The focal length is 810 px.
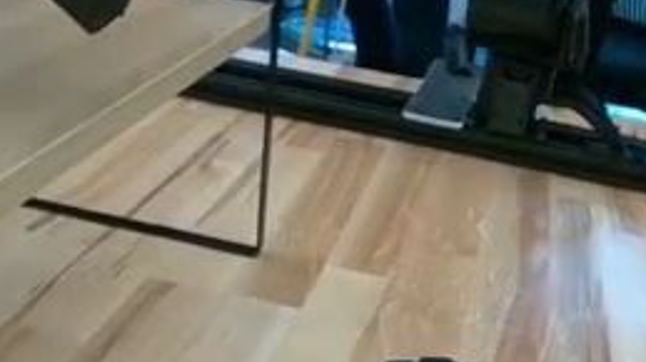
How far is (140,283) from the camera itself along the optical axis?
0.453m

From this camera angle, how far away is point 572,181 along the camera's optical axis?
68.6 cm

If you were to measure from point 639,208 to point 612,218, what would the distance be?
0.045 metres

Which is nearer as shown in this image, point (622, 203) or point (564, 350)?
point (564, 350)

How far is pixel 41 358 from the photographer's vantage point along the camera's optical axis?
37.9cm

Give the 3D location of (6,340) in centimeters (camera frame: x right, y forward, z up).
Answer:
(-15.5, 38.8, -7.8)

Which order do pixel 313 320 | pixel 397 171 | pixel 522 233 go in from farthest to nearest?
pixel 397 171 → pixel 522 233 → pixel 313 320

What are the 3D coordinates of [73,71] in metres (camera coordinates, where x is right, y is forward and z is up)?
(-0.089, 0.293, 0.038)

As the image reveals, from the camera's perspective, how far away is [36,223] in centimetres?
50.2

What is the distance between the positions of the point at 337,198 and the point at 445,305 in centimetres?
14.8

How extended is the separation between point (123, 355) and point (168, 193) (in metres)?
0.193

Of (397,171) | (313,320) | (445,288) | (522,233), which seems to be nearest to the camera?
(313,320)

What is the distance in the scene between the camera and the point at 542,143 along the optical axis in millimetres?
691

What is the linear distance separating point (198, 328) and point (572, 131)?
1.422 feet

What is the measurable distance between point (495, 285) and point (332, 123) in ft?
0.882

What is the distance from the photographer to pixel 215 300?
17.58 inches

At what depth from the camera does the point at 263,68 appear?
0.792 metres

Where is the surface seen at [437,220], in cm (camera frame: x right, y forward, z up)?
(8.2, 57.8, -2.9)

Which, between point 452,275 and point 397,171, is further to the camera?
point 397,171

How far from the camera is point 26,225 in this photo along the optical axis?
1.631 ft

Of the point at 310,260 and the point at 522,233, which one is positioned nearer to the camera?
the point at 310,260

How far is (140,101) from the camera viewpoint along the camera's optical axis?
28.5 centimetres

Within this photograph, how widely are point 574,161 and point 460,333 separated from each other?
0.287 meters
